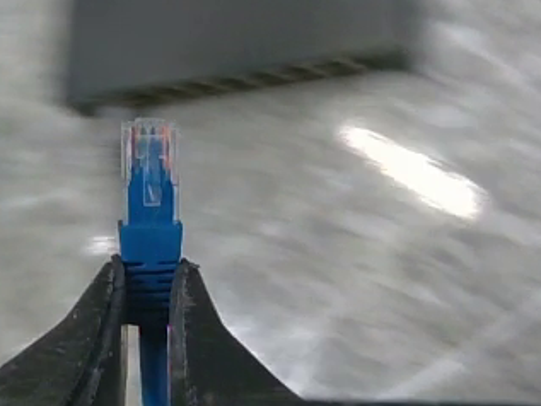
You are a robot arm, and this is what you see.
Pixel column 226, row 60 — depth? About 10.9 inches
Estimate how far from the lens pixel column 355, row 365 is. About 10.3 inches
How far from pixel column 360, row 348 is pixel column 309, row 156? About 3.2 inches
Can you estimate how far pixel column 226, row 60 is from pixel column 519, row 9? About 4.5 inches
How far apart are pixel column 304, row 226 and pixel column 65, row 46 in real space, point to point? About 5.5 inches
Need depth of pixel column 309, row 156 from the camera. About 11.2 inches
